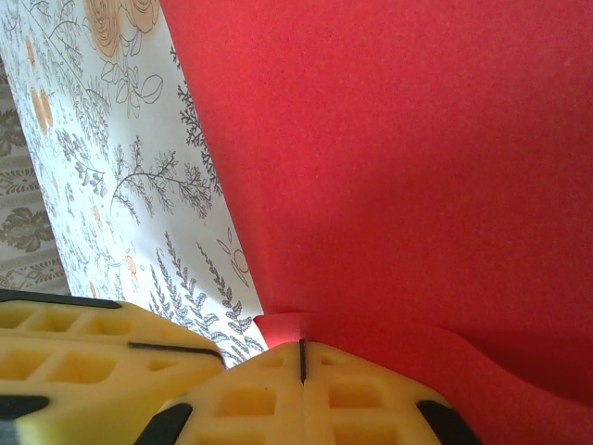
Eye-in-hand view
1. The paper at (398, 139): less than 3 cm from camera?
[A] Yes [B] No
[B] No
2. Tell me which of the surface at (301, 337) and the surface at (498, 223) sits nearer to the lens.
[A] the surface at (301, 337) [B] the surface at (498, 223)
[B] the surface at (498, 223)
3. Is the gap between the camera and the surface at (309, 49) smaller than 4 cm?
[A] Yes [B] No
[B] No
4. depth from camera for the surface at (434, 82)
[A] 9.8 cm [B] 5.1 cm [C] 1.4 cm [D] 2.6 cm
[B] 5.1 cm
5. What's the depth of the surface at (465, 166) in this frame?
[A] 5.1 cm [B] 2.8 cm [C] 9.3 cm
[A] 5.1 cm
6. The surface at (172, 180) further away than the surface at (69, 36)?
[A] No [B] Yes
[A] No
